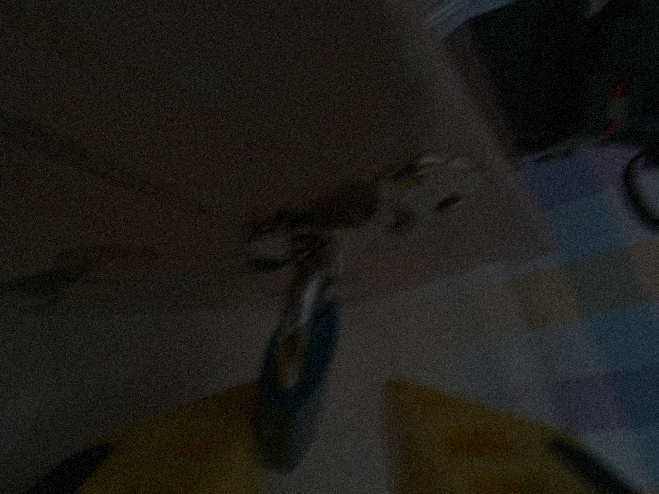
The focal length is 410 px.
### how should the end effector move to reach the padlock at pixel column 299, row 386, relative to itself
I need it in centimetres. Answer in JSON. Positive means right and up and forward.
{"right_cm": -1, "up_cm": 2, "forward_cm": -2}

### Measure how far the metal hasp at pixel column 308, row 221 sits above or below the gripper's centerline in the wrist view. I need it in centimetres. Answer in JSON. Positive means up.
{"up_cm": 5}

